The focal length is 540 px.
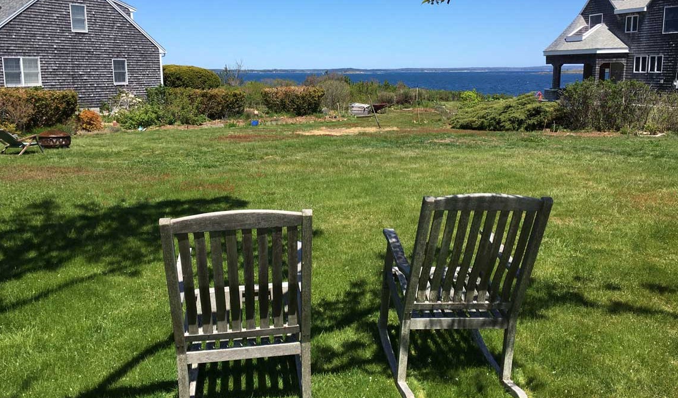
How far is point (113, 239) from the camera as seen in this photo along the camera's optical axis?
6998mm

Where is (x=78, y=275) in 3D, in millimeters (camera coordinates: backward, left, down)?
(-5787, 2767, 811)

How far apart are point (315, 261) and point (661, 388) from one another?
361 cm

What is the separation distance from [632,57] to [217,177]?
32.4 meters

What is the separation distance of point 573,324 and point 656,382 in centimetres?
93

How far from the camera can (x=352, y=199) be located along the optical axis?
30.5 ft

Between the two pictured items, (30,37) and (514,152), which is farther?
(30,37)

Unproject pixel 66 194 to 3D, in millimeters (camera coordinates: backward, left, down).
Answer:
(-9308, 4666, -77)

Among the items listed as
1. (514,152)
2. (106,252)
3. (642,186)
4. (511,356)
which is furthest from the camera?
(514,152)

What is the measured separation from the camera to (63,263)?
6.11 meters

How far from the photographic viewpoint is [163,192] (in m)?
9.77

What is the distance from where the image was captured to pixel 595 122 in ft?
69.9

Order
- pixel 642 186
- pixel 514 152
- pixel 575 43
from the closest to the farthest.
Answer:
pixel 642 186, pixel 514 152, pixel 575 43

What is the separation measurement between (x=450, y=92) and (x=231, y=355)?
45.9 m

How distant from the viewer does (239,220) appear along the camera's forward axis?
2.80m

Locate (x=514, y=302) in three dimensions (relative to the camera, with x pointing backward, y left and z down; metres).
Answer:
(-3.53, -1.15, 0.67)

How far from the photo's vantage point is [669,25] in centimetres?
3200

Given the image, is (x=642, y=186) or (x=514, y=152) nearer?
(x=642, y=186)

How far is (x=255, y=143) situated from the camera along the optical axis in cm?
1766

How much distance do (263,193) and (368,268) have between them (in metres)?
4.14

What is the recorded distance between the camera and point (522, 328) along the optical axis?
14.6 ft

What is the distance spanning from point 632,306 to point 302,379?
3.29 metres

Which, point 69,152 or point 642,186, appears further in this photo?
point 69,152
